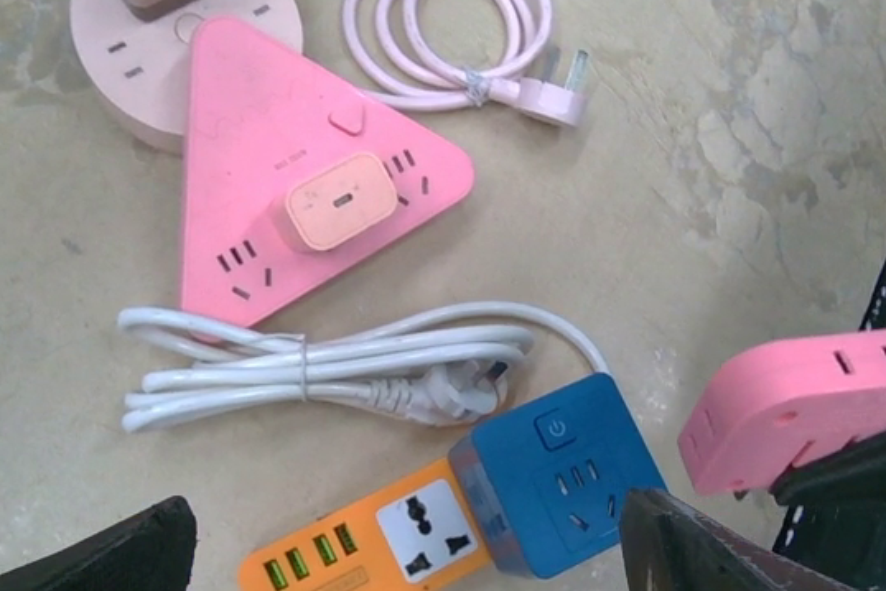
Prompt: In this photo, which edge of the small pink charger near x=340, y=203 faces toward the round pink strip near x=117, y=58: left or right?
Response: Left

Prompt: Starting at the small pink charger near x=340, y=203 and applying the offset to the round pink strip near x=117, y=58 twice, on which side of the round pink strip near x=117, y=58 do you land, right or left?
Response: Left

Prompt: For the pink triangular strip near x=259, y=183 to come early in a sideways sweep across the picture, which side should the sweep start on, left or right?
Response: Left

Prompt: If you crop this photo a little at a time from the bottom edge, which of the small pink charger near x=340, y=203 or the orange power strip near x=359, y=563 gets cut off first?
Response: The orange power strip

